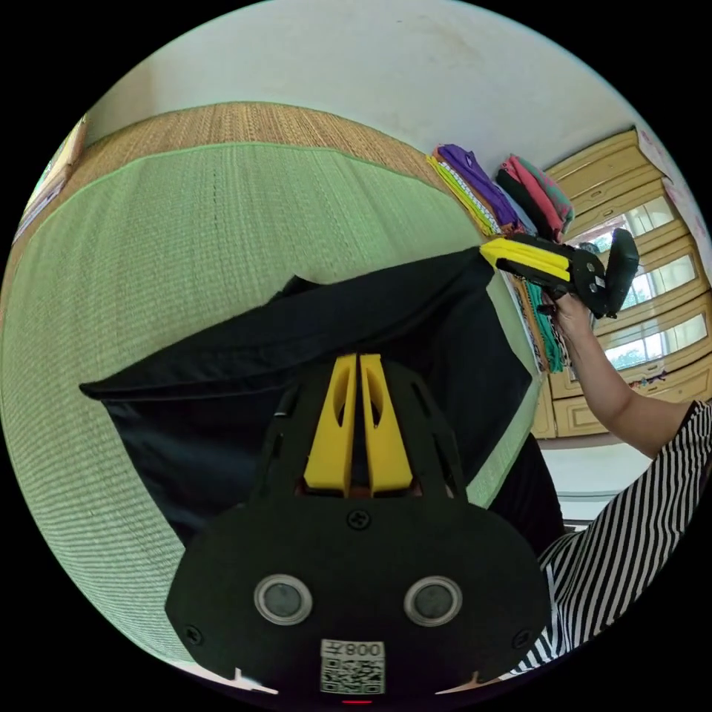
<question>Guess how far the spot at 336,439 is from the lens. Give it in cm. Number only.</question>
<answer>7.5</answer>
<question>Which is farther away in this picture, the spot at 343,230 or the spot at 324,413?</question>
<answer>spot at 343,230</answer>
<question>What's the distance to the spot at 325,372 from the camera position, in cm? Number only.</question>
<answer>10.6</answer>
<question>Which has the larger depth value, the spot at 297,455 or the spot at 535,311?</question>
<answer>spot at 535,311</answer>
